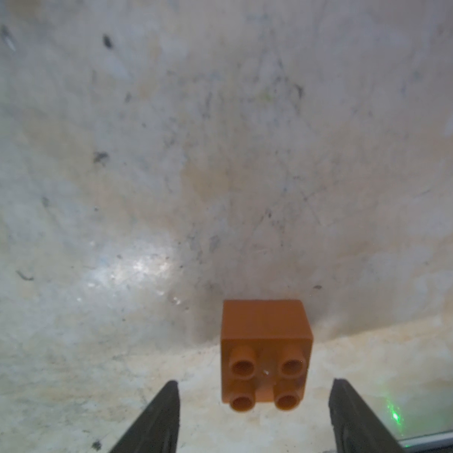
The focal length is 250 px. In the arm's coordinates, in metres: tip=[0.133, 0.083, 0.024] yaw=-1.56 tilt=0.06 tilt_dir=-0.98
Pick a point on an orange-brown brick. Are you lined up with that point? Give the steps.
Orange-brown brick: at (266, 353)
Going straight down, the gripper lands at: (261, 385)
Error right in the picture ≈ 0.001 m
Error up in the picture ≈ 0.016 m
Picture right, in the arm's axes = (cos(yaw), sin(yaw)) = (cos(-1.56), sin(-1.56)) = (0.011, -1.000)
Picture up, in the arm's axes = (-sin(yaw), cos(yaw)) = (1.000, 0.011)
Move = error right * picture right + error up * picture up = 0.001 * (0.011, -1.000) + 0.016 * (1.000, 0.011) = (0.016, -0.001) m
Target = tip + move = (0.133, 0.083) + (0.016, -0.001) = (0.149, 0.082) m
Distance to move = sqrt(0.016^2 + (-0.001)^2) = 0.016 m
Lined up (within 0.02 m)? 0.016 < 0.02, so yes
